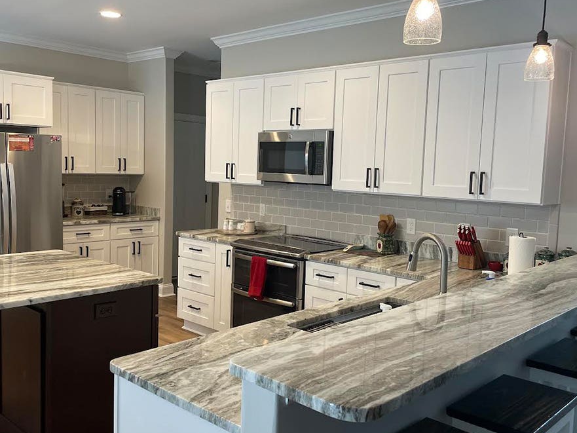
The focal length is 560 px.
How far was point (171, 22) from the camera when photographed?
4876 millimetres

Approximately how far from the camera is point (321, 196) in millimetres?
4768

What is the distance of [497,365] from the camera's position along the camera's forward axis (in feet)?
6.78

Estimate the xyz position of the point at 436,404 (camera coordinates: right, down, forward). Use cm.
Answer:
(46, 59, 176)

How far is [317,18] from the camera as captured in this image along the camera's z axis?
4.58 metres

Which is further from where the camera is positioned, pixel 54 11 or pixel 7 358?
pixel 54 11

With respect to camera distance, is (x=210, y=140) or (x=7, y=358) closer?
(x=7, y=358)

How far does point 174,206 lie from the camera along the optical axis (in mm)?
7056

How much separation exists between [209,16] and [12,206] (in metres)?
2.36

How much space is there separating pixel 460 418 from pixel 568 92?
2.51m

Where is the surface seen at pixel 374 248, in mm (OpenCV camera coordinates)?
(681, 253, 4424)

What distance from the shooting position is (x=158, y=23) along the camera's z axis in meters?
4.92

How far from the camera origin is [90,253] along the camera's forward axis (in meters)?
5.70

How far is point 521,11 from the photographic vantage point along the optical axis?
11.8 ft

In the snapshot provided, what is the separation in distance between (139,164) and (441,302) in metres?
5.06

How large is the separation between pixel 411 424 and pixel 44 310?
1.84 m

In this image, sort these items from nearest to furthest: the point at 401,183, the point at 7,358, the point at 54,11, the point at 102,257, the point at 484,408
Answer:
1. the point at 484,408
2. the point at 7,358
3. the point at 401,183
4. the point at 54,11
5. the point at 102,257

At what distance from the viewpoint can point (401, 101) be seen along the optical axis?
3879 mm

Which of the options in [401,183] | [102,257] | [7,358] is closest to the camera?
[7,358]

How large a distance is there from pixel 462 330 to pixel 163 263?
5113mm

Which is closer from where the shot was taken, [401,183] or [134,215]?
[401,183]

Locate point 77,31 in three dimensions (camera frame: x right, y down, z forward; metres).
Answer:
(-2.02, -1.77, 5.32)

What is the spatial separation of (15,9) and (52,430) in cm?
352
